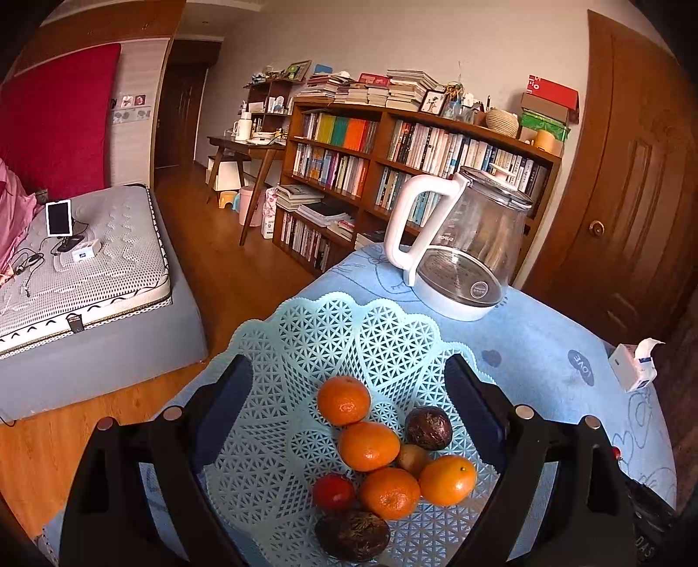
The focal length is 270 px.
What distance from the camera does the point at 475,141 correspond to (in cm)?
90.4

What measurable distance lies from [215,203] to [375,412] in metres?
2.95

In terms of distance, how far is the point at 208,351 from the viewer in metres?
1.06

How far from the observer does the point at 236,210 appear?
248.2 cm

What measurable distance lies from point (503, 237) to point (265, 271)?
1.58 m

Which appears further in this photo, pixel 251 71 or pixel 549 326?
pixel 251 71

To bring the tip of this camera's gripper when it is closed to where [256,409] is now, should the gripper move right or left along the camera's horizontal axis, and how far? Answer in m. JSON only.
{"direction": "left", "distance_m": 0.062}

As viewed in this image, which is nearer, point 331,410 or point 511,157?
point 331,410

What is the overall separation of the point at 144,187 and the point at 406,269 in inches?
89.02

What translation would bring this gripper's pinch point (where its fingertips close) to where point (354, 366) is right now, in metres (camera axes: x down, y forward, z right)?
(0.034, 0.094, 0.007)

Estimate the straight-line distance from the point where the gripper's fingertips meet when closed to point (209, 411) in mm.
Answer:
74

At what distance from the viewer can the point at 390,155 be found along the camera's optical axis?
1221mm

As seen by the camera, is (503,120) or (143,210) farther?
(143,210)

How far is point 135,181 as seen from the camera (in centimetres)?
236.1

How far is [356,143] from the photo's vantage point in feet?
4.51

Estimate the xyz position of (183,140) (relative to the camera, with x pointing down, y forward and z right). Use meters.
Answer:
(-2.781, 3.891, -3.134)

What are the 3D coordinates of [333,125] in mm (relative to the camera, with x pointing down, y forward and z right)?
(-990, 1455, -79)

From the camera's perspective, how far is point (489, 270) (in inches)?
12.06

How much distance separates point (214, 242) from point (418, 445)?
2.07 meters

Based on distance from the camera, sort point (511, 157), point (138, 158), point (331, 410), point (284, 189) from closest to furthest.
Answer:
point (331, 410), point (511, 157), point (284, 189), point (138, 158)

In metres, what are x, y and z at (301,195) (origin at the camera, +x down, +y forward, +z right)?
(-0.621, 1.753, -0.308)

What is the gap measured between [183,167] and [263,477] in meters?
5.24

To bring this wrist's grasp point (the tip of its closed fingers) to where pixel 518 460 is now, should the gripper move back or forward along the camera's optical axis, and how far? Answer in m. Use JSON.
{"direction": "back", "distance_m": 0.082}

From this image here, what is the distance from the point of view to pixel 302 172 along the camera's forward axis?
1.73 meters

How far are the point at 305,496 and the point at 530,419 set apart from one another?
0.15 m

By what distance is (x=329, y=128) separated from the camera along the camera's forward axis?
1488mm

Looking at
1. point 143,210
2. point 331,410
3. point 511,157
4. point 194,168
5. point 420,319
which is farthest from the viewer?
point 194,168
